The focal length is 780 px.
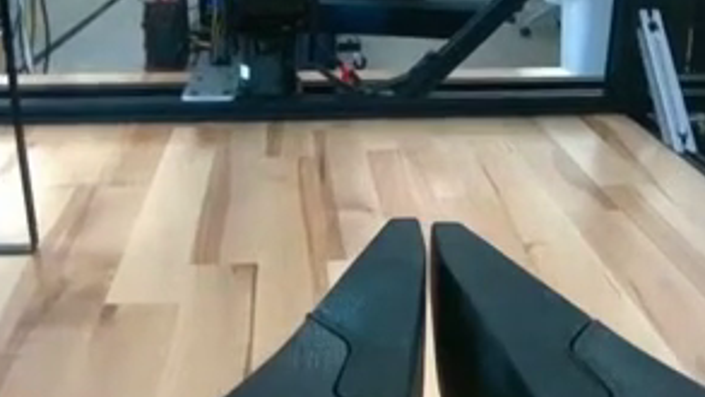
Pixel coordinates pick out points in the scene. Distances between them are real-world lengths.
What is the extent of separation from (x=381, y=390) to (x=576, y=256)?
476 millimetres

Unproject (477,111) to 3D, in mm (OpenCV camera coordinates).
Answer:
(124, -87, 770)

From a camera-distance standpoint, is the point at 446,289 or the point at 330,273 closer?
the point at 446,289

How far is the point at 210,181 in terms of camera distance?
62.0 cm

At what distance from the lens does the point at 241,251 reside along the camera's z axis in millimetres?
520

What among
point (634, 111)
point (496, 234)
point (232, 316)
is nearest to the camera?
point (232, 316)

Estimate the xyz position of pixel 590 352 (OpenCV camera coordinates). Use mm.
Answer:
(21, 13, 69)

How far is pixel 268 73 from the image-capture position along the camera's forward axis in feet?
2.465

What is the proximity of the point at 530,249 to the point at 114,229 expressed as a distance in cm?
28.6

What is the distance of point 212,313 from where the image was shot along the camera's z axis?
45.6 centimetres

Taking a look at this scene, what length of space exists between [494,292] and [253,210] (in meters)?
0.502

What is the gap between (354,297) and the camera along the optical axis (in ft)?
0.268

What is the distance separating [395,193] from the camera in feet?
1.982

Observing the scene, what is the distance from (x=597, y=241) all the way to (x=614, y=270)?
0.037 m

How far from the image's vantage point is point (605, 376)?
6.5cm

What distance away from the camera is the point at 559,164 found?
65.7 cm

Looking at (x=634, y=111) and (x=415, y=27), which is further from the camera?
(x=415, y=27)

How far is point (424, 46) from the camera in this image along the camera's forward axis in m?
1.042

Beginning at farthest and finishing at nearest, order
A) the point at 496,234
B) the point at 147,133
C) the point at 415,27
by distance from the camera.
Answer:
the point at 415,27
the point at 147,133
the point at 496,234

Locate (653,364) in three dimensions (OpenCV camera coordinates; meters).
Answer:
(0.026, 0.014, 0.068)

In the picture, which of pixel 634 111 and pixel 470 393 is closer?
pixel 470 393

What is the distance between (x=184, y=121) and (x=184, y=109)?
0.013m

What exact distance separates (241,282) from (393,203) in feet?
0.486
